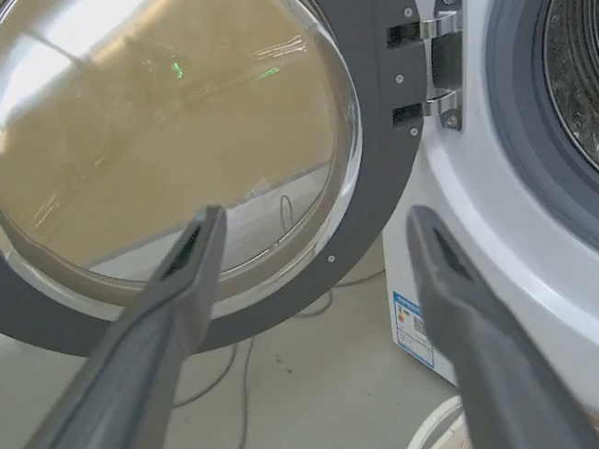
Depth reading at the spot at pixel (249, 356)? Tell me briefly.
Depth: 31.3 inches.

Estimate the real-world distance between the spot at pixel (281, 150) and the spot at pixel (586, 121). Tell me briefly.
~20.2 inches

distance from the spot at pixel (26, 64) to the spot at pixel (537, 208)? Tell me briefly.
That's roughly 17.5 inches.

What distance is there between the spot at pixel (249, 356) and the spot at pixel (325, 366)? Tell me briefly.
About 5.4 inches.

Guess how far the spot at pixel (165, 338) is from the lens. Tell me briefly.
The camera is 3.1 inches from the spot at pixel (165, 338).

Camera distance of the spot at pixel (281, 150)? Tell me briefly.
The spot at pixel (281, 150) sits about 14.7 inches away.

How far back from the lens is the spot at pixel (586, 121)? Tell me briefly.
24.8 inches from the camera.

How far into the scene is the spot at pixel (26, 64), counting from the camera? Tell me briefly.
It's roughly 11.9 inches from the lens.

